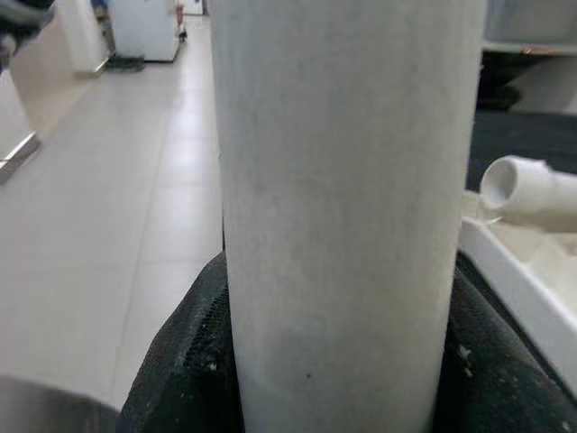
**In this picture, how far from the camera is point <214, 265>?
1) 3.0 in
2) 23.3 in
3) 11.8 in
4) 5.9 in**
1)

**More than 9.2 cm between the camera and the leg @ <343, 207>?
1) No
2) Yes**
1)

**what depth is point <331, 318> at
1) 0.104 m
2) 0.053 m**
2)

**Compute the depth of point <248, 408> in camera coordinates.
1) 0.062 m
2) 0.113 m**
1)

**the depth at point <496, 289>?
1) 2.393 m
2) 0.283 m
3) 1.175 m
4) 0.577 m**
2)

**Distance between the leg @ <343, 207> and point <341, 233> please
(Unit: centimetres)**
0.4 cm.

